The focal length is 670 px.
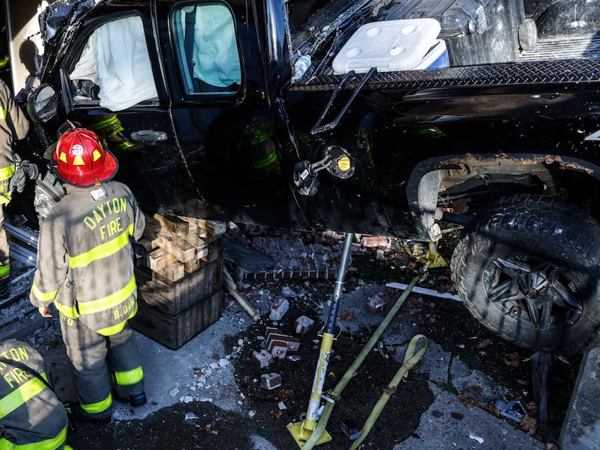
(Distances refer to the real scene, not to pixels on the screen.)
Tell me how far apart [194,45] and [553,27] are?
8.78 ft

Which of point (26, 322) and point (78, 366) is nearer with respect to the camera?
point (78, 366)

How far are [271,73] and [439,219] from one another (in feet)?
3.90

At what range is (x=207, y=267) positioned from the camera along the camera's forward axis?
4411mm

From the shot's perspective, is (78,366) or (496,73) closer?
(496,73)

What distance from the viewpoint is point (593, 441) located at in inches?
142

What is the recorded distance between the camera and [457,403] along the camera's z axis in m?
4.02

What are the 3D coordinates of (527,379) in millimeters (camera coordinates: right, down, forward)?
(1378, 930, 4149)

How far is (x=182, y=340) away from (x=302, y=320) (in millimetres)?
821

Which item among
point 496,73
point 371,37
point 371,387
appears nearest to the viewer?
point 496,73

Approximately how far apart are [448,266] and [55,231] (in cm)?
288

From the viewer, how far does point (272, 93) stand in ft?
11.3

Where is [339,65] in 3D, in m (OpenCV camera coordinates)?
(0.21, -0.82, 3.39)

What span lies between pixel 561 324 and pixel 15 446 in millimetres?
2652

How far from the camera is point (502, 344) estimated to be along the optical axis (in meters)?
4.44

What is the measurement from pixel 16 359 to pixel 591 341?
9.07ft

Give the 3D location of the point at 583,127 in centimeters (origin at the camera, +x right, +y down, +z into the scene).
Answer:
(116, -41, 274)

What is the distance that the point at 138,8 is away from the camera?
3.78 m

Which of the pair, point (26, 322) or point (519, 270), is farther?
point (26, 322)

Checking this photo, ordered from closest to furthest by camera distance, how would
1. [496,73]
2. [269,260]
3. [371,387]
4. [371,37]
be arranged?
1. [496,73]
2. [371,37]
3. [371,387]
4. [269,260]

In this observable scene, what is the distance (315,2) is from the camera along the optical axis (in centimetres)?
394

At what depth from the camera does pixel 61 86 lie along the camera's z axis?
4.24 meters

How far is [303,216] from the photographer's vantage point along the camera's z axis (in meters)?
3.82
